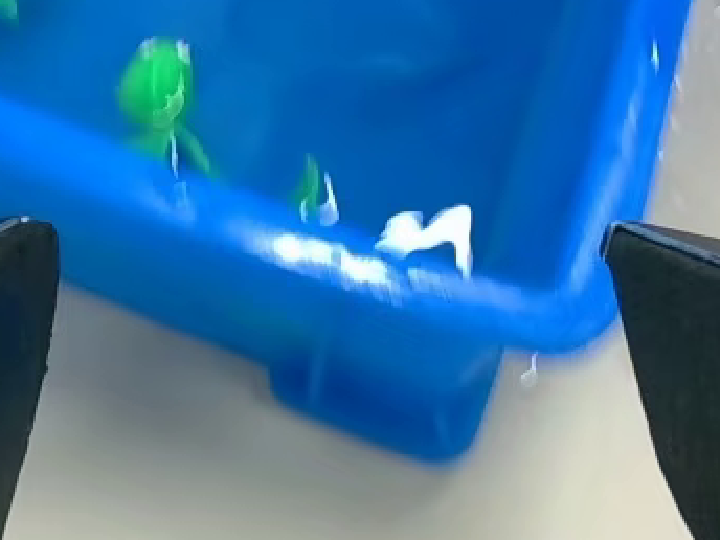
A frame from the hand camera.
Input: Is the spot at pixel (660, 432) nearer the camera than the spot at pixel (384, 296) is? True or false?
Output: True.
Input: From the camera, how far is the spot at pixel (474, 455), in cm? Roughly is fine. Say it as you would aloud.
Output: Nineteen centimetres.
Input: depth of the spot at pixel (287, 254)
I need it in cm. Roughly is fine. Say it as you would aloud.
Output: Twelve centimetres.
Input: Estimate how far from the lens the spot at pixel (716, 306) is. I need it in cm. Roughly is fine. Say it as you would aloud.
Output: Eight centimetres.
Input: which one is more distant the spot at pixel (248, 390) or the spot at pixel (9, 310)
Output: The spot at pixel (248, 390).
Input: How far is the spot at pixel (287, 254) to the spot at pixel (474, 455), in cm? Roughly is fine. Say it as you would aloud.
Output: Nine centimetres.
